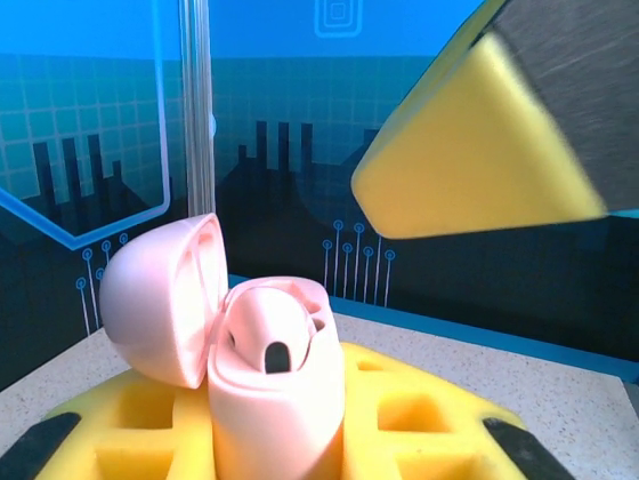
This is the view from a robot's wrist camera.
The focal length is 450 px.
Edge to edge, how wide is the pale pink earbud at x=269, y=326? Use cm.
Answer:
1.3 cm
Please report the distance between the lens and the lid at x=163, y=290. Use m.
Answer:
0.059 m
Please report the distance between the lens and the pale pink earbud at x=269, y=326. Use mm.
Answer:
61 mm
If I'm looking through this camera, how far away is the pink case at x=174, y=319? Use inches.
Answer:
2.3 in
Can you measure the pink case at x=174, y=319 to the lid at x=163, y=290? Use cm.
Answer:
0.4 cm
